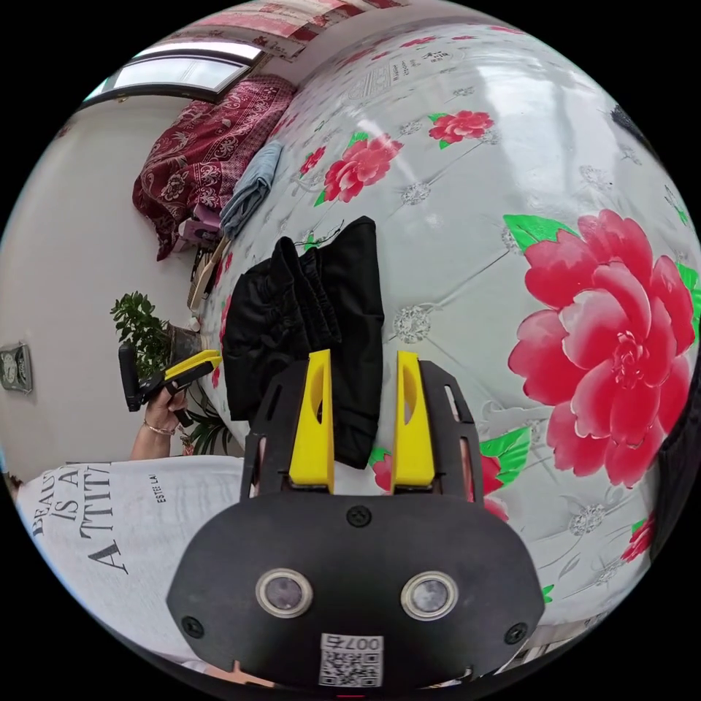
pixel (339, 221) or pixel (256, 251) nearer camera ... Pixel (339, 221).
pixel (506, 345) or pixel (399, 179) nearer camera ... Pixel (506, 345).
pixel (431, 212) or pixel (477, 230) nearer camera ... Pixel (477, 230).
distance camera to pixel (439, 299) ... 16 centimeters.
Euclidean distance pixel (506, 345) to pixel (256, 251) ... 54 centimeters.
